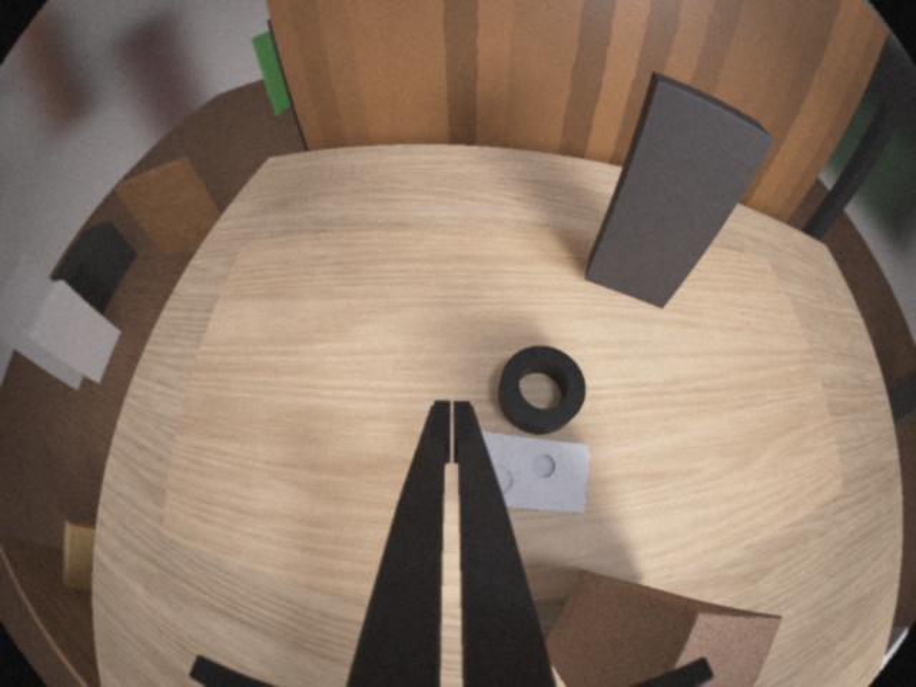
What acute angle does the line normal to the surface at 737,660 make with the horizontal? 90 deg
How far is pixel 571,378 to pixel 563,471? 5.9 cm
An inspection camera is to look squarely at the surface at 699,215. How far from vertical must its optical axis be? 90 deg
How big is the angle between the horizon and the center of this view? 61 deg
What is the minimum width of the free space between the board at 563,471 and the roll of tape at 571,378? 0.4 cm
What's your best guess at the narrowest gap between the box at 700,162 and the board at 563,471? 13.7 cm
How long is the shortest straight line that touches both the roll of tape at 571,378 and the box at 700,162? 8.5 cm
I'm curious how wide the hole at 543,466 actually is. 1.5 cm
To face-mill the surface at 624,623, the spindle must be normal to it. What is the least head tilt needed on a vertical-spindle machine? 90 deg
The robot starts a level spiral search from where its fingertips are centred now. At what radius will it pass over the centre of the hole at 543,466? 5.5 cm
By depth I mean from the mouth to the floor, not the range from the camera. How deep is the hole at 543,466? 0.4 cm
